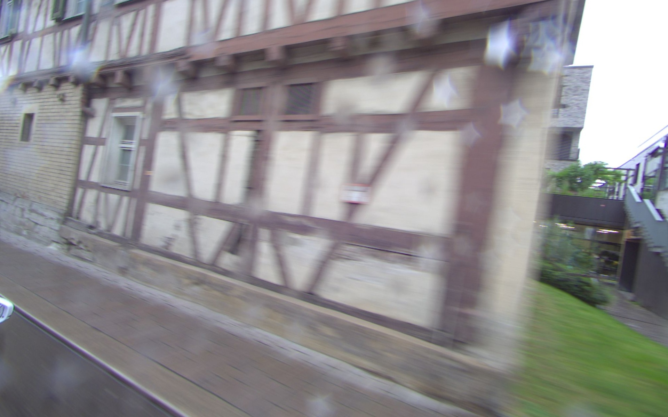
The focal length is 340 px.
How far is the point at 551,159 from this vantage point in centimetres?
282

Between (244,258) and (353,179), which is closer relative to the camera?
(353,179)

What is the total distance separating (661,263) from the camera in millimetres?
12487

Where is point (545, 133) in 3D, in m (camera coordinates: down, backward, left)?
(-0.67, -2.83, -1.73)

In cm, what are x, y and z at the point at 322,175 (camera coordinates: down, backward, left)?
(-47, -390, 15)

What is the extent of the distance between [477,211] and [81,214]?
725 centimetres

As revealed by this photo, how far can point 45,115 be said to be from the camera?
7.68m

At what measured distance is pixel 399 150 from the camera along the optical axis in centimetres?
343

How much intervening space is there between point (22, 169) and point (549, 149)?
35.0 feet

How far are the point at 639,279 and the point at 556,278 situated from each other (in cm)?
731

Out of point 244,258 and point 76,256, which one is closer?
point 244,258

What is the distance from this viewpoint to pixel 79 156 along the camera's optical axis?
274 inches

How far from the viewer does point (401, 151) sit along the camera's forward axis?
3.42 metres

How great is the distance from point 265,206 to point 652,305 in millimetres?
15525

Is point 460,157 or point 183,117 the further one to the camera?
point 183,117

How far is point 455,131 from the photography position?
126 inches

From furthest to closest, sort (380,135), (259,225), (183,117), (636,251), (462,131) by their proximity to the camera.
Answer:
(636,251) > (183,117) > (259,225) > (380,135) > (462,131)

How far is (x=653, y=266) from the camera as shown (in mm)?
13229

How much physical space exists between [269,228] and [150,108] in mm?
3369

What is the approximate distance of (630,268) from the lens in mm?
17951

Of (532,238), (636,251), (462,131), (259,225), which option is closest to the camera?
(532,238)

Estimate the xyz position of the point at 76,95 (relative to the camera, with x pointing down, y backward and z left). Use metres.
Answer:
(-2.41, -6.99, 5.28)

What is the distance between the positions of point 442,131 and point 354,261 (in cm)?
152
